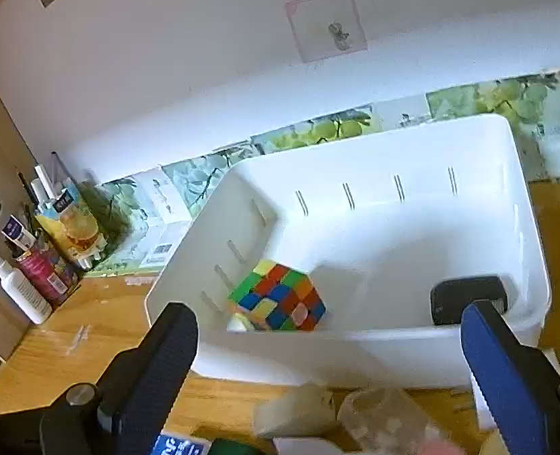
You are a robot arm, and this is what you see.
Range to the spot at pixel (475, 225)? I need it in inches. Roughly 14.5 inches.
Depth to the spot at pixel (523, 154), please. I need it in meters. Roughly 0.405 meters.
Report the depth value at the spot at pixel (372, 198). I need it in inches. Roughly 17.8 inches.
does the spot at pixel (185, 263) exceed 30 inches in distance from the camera No.
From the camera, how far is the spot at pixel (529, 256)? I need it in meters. Roughly 0.258 meters.
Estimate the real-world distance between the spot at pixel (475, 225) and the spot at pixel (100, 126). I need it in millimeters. Roughly 504 millimeters.
